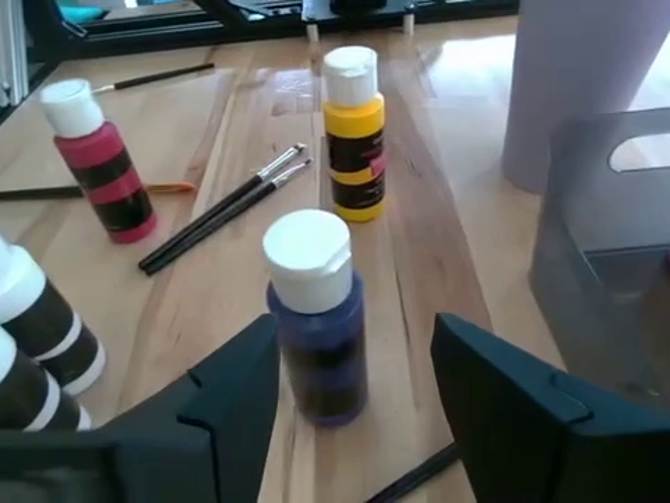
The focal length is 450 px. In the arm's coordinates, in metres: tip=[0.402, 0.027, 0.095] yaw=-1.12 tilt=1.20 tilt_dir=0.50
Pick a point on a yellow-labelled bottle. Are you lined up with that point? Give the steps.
Yellow-labelled bottle: pixel (356, 104)
Where the gripper would land if lowered vertically: (380, 487)
Gap right in the picture ≈ 0.006 m (measured in the arm's xy plane; from this camera angle, the point appears left of the landing spot)
Gap up in the picture ≈ 0.153 m
Picture right, in the arm's axes = (cos(yaw), sin(yaw)) = (cos(-1.12), sin(-1.12)) = (0.436, -0.900)
Picture up, in the arm's axes = (-sin(yaw), cos(yaw)) = (0.900, 0.436)
Move = gap right × picture right + gap up × picture up = 0.006 × (0.436, -0.900) + 0.153 × (0.900, 0.436) = (0.140, 0.061) m
Target = tip + move = (0.402, 0.027) + (0.140, 0.061) = (0.542, 0.088) m
Distance to move = √(0.140² + 0.061²) = 0.153 m
Lined up (within 0.02 m)? 0.153 ≥ 0.02, so no
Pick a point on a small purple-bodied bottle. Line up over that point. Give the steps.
Small purple-bodied bottle: pixel (316, 288)
Where the gripper would land if lowered vertically: (380, 487)
Gap right in the picture ≈ -0.013 m
Gap up in the picture ≈ 0.023 m
Picture right, in the arm's axes = (cos(yaw), sin(yaw)) = (cos(-1.12), sin(-1.12)) = (0.436, -0.900)
Picture up, in the arm's axes = (-sin(yaw), cos(yaw)) = (0.900, 0.436)
Move = gap right × picture right + gap up × picture up = -0.013 × (0.436, -0.900) + 0.023 × (0.900, 0.436) = (0.015, 0.022) m
Target = tip + move = (0.402, 0.027) + (0.015, 0.022) = (0.417, 0.049) m
Distance to move = √(0.015² + 0.022²) = 0.027 m
Lined up before the move (within 0.02 m)? 0.027 ≥ 0.02, so no
